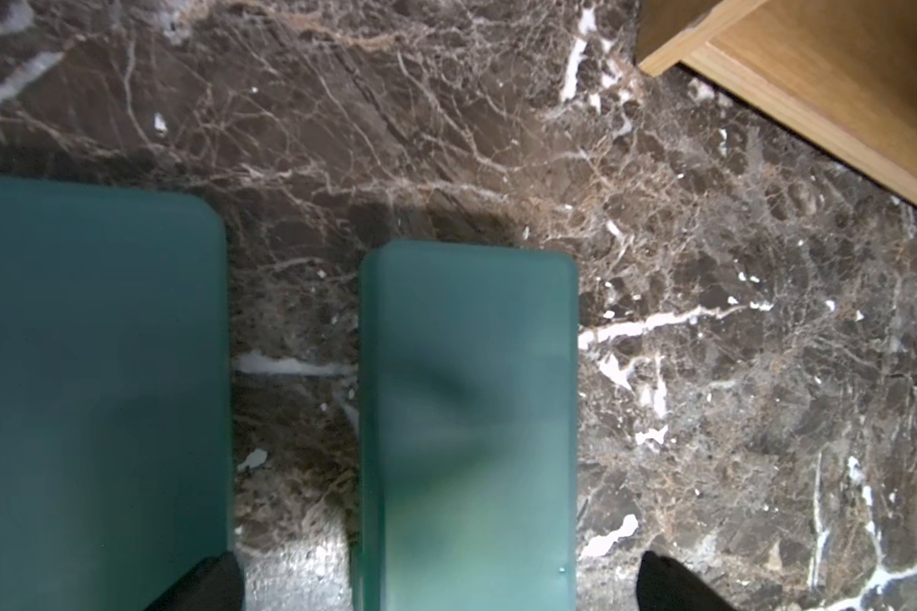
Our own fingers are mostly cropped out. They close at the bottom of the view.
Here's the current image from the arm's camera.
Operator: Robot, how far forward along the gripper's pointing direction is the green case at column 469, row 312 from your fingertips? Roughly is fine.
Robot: Approximately 5 cm.
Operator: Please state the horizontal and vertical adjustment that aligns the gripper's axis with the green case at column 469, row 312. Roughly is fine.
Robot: Right by 1 cm; up by 4 cm.
